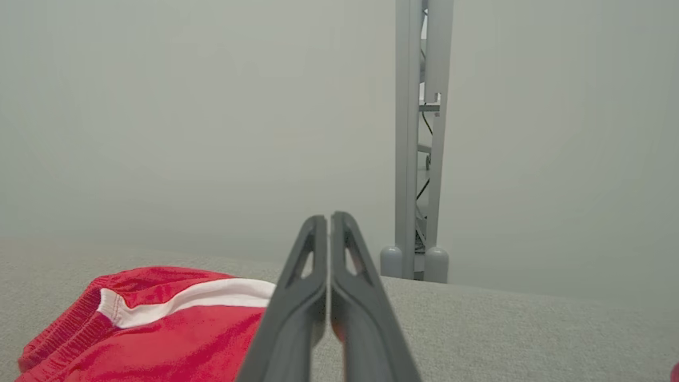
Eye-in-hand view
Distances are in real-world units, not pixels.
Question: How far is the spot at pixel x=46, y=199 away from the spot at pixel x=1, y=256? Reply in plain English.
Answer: Straight-line distance, the spot at pixel x=46, y=199 to the spot at pixel x=1, y=256: 37.8 cm.

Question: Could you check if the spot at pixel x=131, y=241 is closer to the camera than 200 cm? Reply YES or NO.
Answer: YES

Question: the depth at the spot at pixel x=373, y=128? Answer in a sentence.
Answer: From the viewpoint of this photo, the spot at pixel x=373, y=128 is 59.9 cm away.

